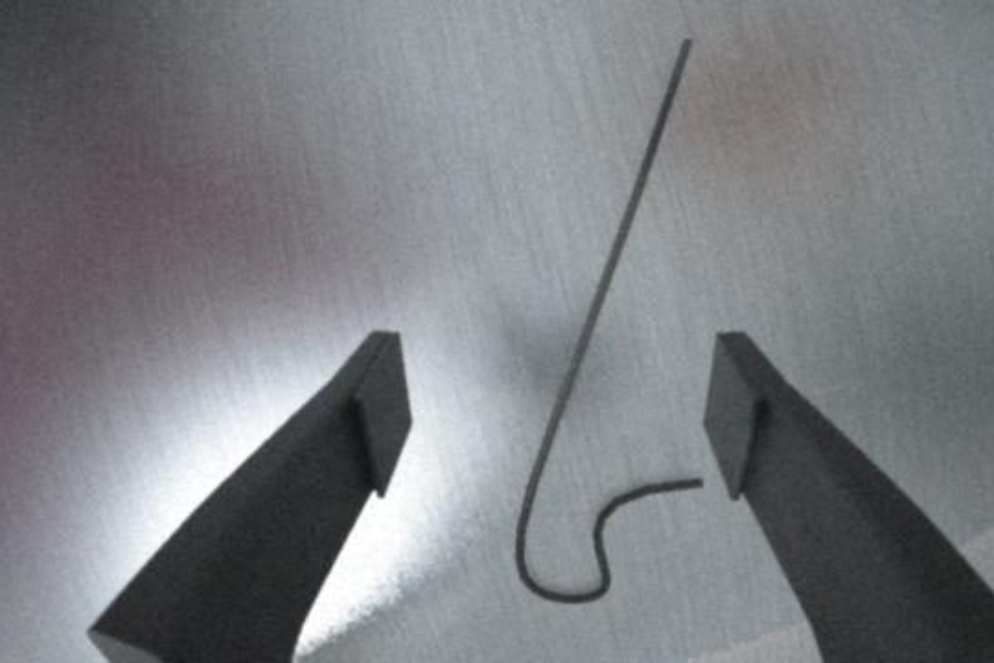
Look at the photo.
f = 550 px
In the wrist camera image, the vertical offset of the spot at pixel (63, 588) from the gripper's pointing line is 18 cm down.
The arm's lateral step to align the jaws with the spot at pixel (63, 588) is 31 cm left.
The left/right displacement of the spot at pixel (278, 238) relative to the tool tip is 12 cm left.
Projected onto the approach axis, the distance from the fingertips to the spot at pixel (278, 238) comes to 11 cm.
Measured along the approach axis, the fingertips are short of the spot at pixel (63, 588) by 3 cm.
